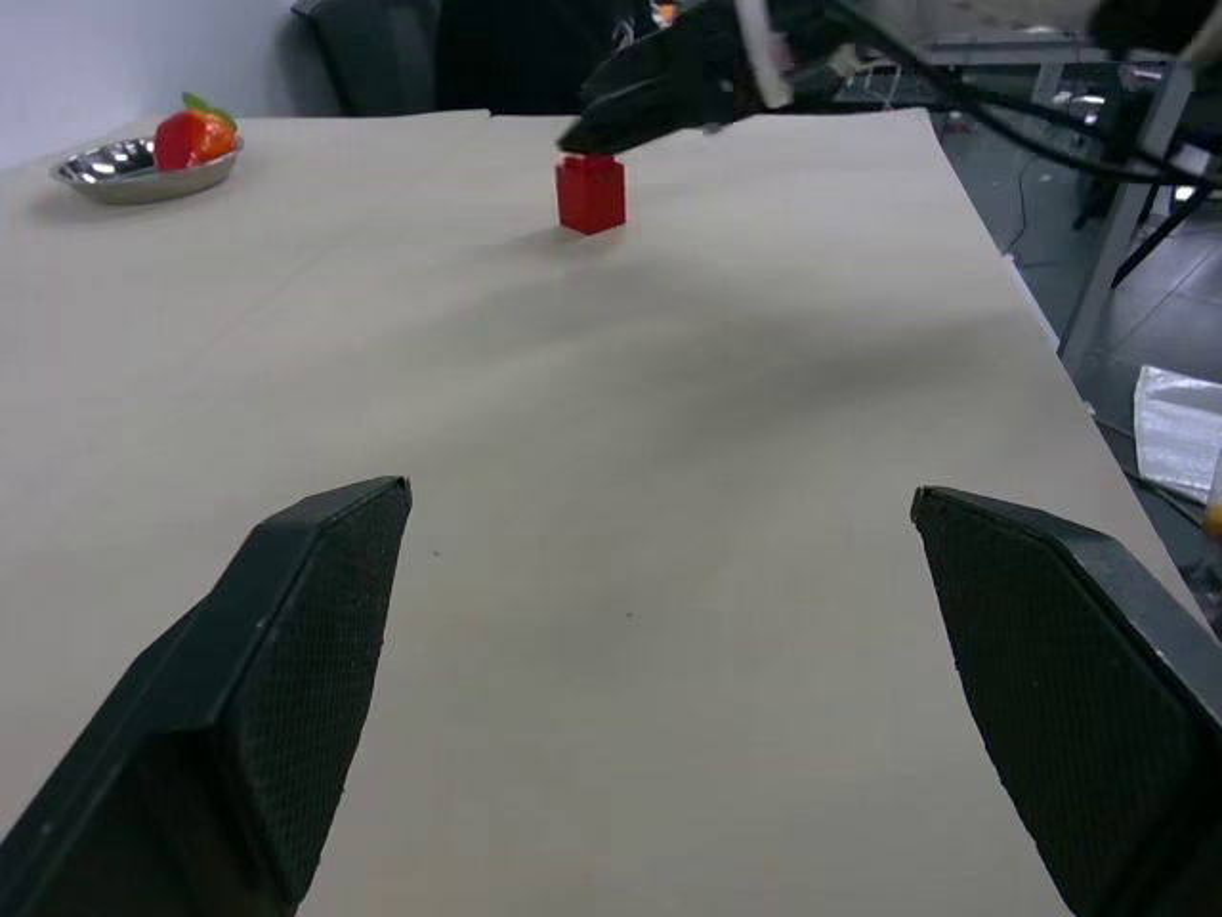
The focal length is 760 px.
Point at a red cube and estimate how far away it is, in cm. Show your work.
Location: (592, 195)
Endpoints: (590, 157), (590, 234)
Size in pixels = 234 - 157 = 77 px
Real size ≈ 4.6 cm
Distance from the camera = focal length · real size / size in pixels = 760 · 4.6 / 77 = 45.4 cm
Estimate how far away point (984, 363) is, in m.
0.332
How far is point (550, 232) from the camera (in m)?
0.486
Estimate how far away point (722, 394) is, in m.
0.319
